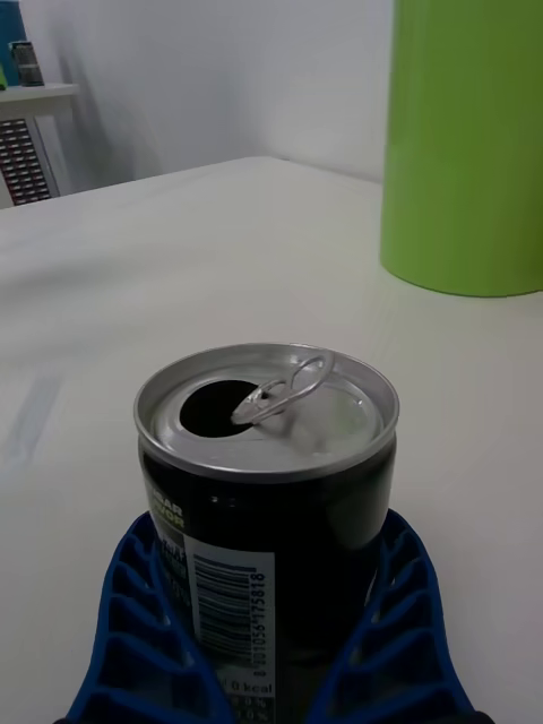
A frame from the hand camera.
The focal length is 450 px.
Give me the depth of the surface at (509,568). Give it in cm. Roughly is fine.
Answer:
17 centimetres
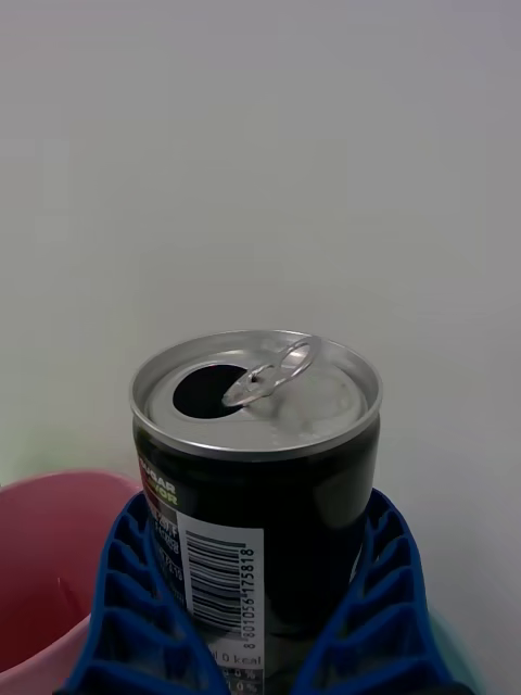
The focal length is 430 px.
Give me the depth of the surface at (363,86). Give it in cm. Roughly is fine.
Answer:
23 centimetres
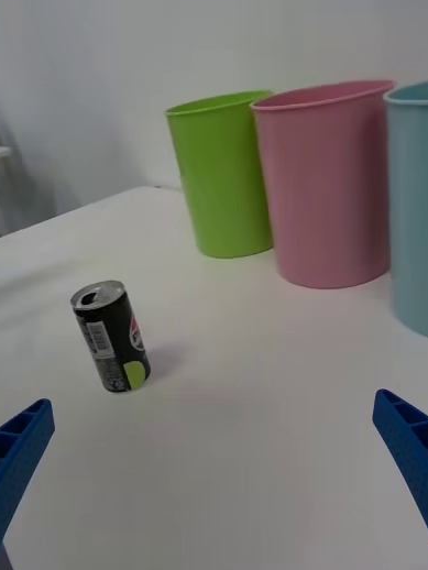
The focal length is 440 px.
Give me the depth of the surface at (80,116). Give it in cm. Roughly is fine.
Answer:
128 centimetres
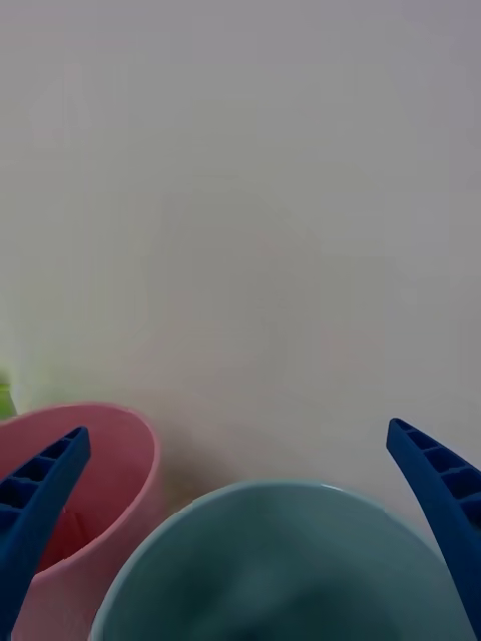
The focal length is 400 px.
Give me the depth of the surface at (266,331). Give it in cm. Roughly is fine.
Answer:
28 centimetres
